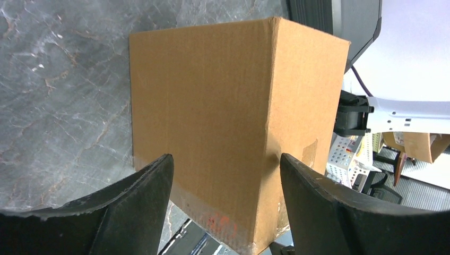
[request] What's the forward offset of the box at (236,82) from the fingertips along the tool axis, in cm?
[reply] Around 3.2 cm
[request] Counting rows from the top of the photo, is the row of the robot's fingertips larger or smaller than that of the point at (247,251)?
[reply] Smaller
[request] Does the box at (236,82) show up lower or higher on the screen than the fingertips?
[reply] Higher
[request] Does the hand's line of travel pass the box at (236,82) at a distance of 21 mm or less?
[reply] No
